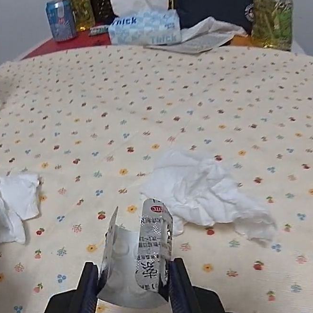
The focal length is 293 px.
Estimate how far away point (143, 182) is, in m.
0.26
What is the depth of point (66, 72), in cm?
48.9
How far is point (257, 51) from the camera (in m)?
0.44
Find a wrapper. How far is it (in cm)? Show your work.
Pixel: (138, 265)
Endpoints: (104, 249), (171, 256)
Span in pixels = sqrt((171 - 104)^2 + (256 - 249)^2) = 67 px
Actual span: about 3.1 cm
Distance = focal length * actual span / span in pixels = 293 * 3.1 / 67 = 13.6 cm
